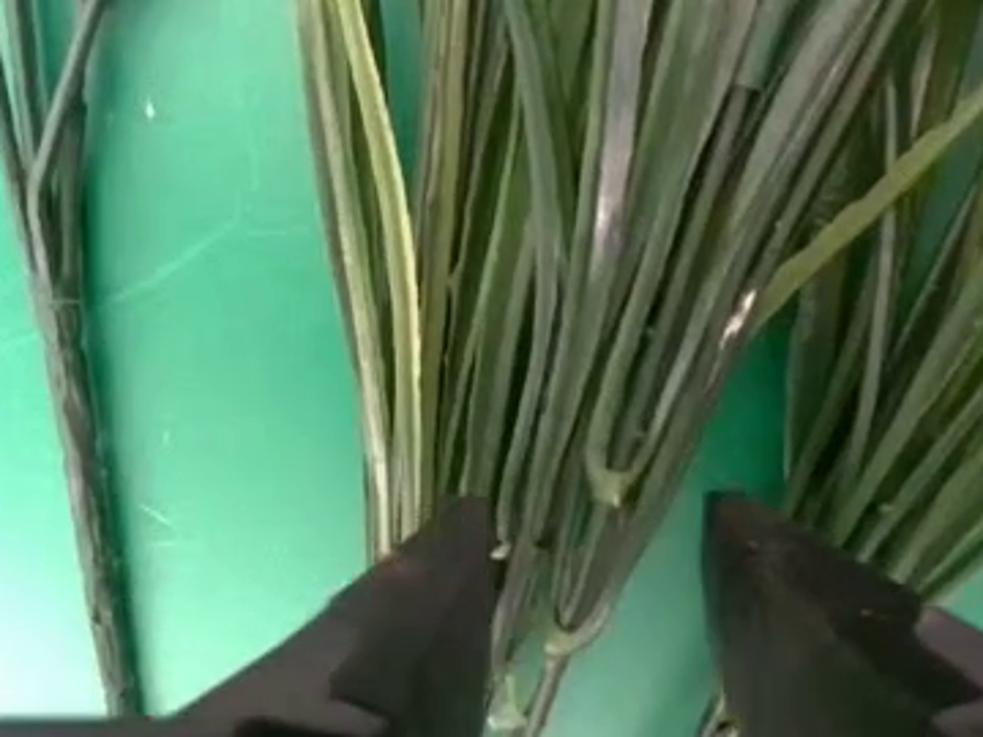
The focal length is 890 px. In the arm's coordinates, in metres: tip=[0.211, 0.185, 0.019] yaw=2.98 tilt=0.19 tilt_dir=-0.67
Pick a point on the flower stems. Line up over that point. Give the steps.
Flower stems: at (582, 241)
Spot straight below the gripper: (616, 494)
Error right in the image ≈ -0.005 m
Error up in the image ≈ 0.034 m
Image right, in the arm's axes = (cos(yaw), sin(yaw)) = (cos(2.98), sin(2.98)) = (-0.987, 0.161)
Image up, in the arm's axes = (-sin(yaw), cos(yaw)) = (-0.161, -0.987)
Move = error right * image right + error up * image up = -0.005 * (-0.987, 0.161) + 0.034 * (-0.161, -0.987) = (-0.001, -0.034) m
Goal = tip + move = (0.211, 0.185) + (-0.001, -0.034) = (0.210, 0.151) m
Length of the move = sqrt((-0.001)^2 + (-0.034)^2) = 0.034 m
Lined up already (within 0.02 m)? 0.034 >= 0.02, so no
